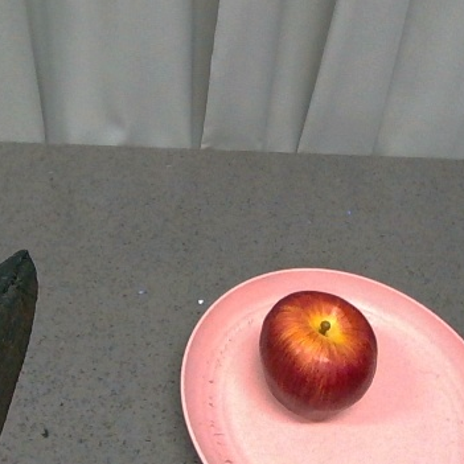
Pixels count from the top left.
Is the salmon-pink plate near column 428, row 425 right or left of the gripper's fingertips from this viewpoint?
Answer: right
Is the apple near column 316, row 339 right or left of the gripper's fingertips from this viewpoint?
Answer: right
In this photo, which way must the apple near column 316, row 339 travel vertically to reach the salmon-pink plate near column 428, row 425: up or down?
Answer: down
